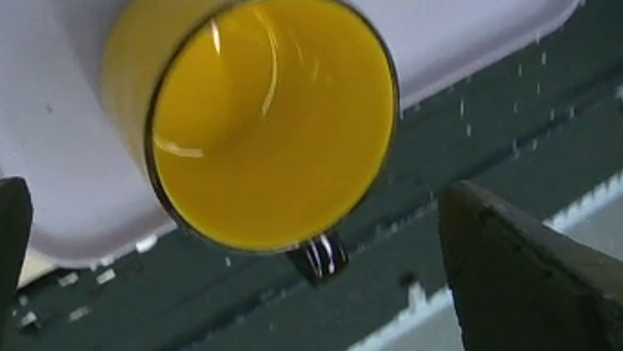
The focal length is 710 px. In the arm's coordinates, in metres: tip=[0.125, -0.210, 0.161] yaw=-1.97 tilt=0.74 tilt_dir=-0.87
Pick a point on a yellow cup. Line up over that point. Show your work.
Yellow cup: at (251, 91)
Where the gripper would land: (147, 120)
Gap right in the image ≈ 0.063 m
Gap up in the image ≈ -0.009 m (measured parallel to the ground, though from here the point appears above the landing spot)
Image right, in the arm's axes = (cos(yaw), sin(yaw)) = (cos(-1.97), sin(-1.97)) = (-0.389, -0.921)
Image up, in the arm's axes = (-sin(yaw), cos(yaw)) = (0.921, -0.389)
Move = gap right × image right + gap up × image up = 0.063 × (-0.389, -0.921) + (-0.009) × (0.921, -0.389) = (-0.033, -0.055) m
New position = tip + move = (0.125, -0.210) + (-0.033, -0.055) = (0.092, -0.265) m
Length of the move = √((-0.033)² + (-0.055)²) = 0.064 m
Lined up to begin with (within 0.02 m)? 0.064 ≥ 0.02, so no
